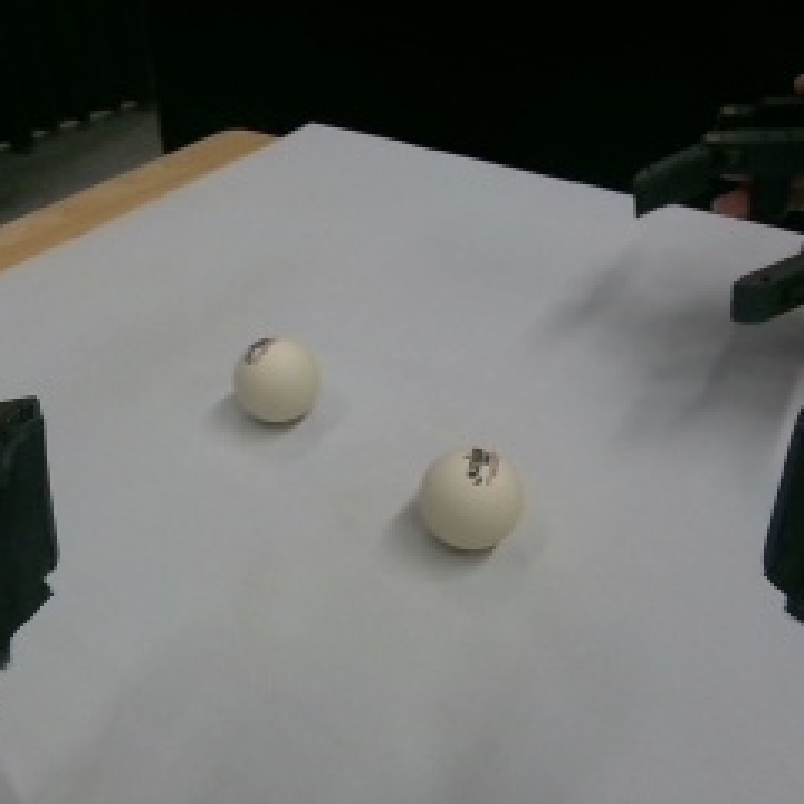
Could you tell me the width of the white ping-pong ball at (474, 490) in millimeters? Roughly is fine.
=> About 38 mm
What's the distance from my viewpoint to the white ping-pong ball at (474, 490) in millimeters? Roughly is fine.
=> About 268 mm
